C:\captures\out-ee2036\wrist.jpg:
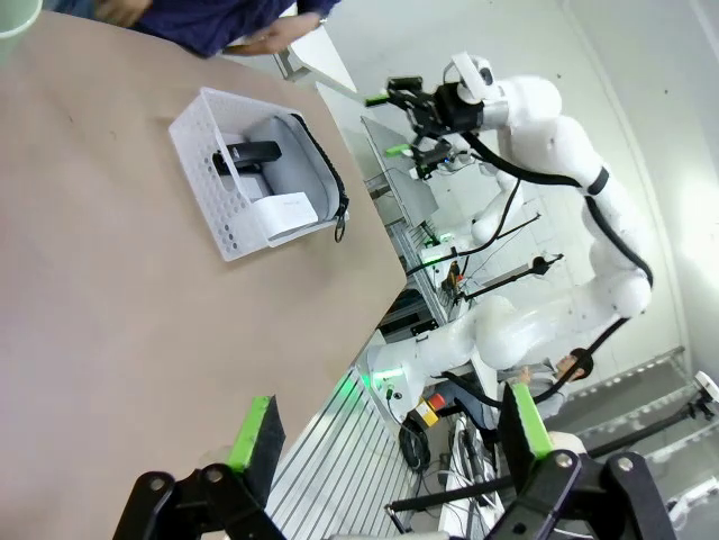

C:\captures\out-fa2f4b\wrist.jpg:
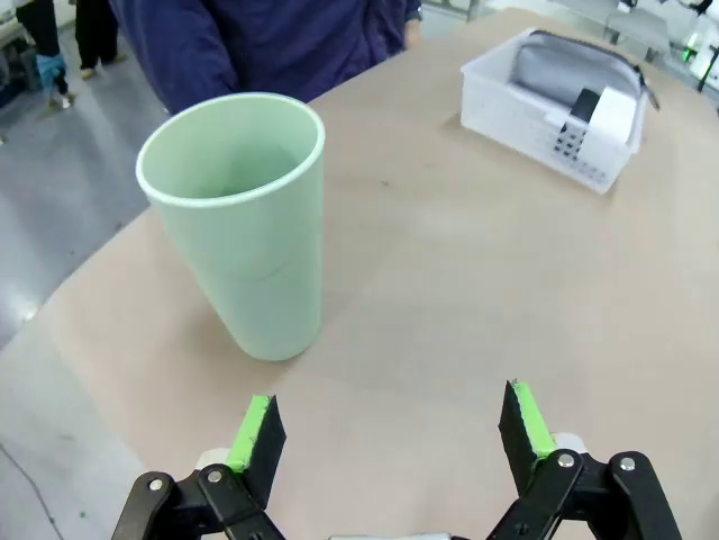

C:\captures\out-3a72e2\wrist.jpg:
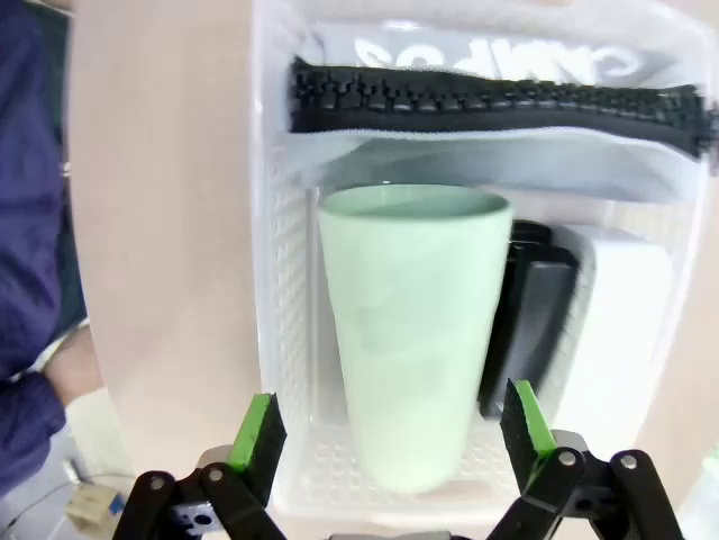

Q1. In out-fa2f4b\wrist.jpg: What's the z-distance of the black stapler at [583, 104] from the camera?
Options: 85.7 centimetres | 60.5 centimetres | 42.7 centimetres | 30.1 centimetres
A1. 42.7 centimetres

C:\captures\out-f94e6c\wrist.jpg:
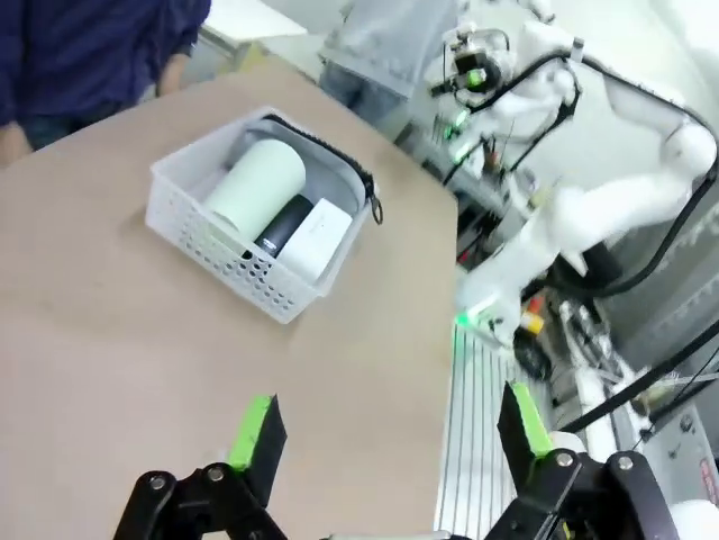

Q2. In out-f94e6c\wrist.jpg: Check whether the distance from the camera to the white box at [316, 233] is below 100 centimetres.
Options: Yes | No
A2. Yes

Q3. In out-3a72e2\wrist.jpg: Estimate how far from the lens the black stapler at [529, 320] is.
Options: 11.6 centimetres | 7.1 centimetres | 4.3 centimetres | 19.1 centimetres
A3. 19.1 centimetres

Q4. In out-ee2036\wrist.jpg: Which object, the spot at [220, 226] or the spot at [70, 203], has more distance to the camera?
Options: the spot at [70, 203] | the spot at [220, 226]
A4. the spot at [220, 226]

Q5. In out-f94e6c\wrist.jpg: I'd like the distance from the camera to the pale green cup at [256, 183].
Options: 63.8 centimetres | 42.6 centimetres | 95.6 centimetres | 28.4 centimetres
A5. 42.6 centimetres

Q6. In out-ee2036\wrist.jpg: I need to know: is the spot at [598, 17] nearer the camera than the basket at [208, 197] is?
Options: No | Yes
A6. No

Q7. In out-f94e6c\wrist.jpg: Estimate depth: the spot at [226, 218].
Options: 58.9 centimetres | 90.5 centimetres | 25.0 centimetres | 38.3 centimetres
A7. 38.3 centimetres

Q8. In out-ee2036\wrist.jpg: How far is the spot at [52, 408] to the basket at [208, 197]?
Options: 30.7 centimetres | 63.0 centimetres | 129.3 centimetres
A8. 30.7 centimetres

